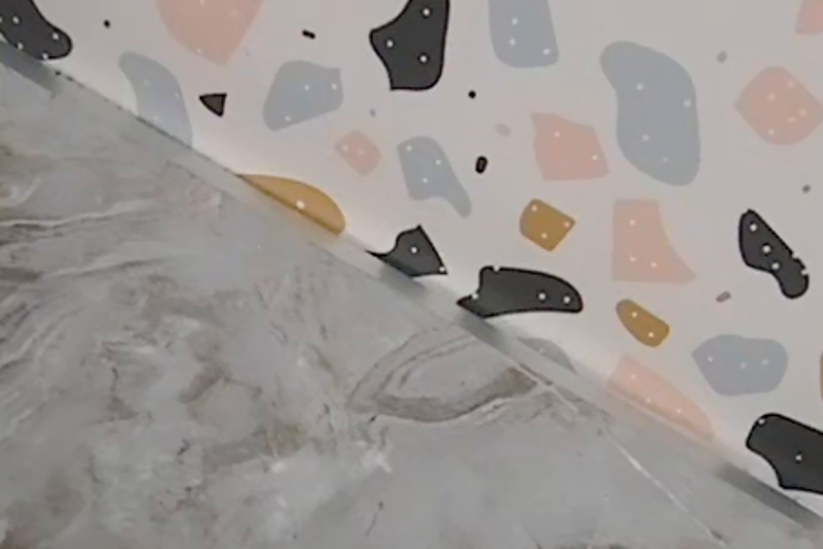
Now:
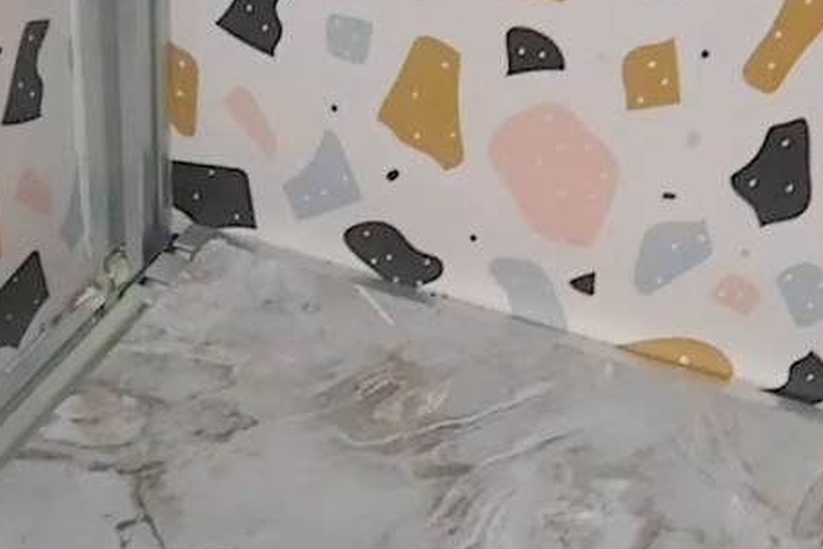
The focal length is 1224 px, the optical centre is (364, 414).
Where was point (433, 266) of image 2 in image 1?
[61, 42]
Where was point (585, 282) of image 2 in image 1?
[216, 101]
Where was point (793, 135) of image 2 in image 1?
[434, 6]
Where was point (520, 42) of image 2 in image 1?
out of view
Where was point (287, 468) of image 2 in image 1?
out of view
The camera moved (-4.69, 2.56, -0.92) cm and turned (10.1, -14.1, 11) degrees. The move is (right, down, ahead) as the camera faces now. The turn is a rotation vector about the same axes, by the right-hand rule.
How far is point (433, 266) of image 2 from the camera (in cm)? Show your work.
In image 1: (61, 42)
Lens distortion: small, but non-square pixels can throw off triangulation
Estimated depth ≈ 57.8 cm
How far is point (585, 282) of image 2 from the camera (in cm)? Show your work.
In image 1: (216, 101)
Lens distortion: small, but non-square pixels can throw off triangulation
Estimated depth ≈ 55.5 cm
